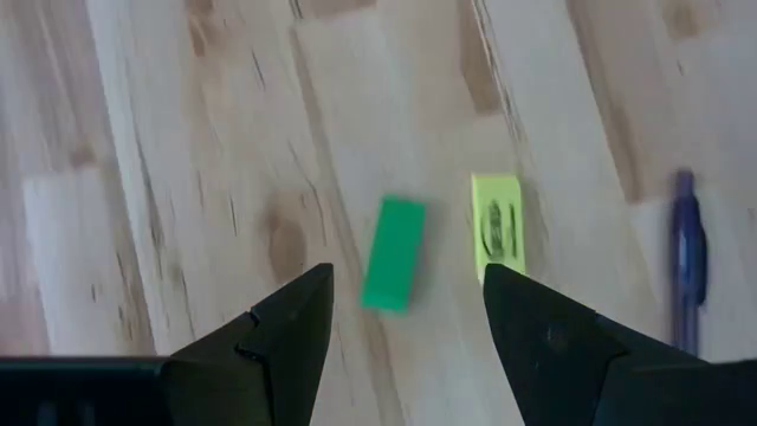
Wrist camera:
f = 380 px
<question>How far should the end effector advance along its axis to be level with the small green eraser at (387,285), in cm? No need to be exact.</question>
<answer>5 cm</answer>
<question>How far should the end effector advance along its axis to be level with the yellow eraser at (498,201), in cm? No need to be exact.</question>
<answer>7 cm</answer>
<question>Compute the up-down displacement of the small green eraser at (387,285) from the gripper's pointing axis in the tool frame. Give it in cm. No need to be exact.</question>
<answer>Down by 3 cm</answer>
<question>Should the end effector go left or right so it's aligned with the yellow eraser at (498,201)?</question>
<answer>Right</answer>
